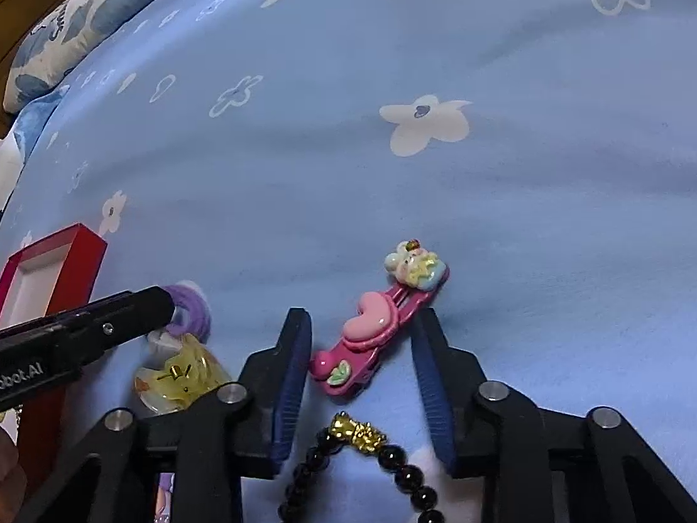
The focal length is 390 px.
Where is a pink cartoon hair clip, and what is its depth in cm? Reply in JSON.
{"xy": [348, 366], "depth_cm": 11.4}
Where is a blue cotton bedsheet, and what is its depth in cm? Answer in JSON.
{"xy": [571, 65], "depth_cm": 14.3}
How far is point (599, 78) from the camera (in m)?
0.133
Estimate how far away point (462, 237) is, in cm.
12.7
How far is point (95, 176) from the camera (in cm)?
31.0
